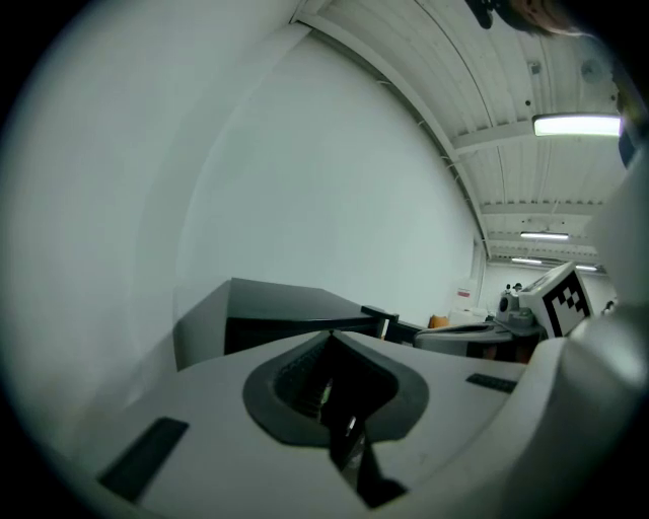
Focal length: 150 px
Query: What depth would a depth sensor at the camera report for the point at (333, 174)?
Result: 26.1 inches
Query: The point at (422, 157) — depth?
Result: 44.4 inches
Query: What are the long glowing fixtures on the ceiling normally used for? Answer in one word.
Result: Lighting
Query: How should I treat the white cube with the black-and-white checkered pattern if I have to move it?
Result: Hold it by its edges and avoid scratching or smudging the printed pattern.
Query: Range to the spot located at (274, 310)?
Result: 10.8 inches
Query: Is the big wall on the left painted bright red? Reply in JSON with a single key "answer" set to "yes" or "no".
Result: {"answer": "no"}
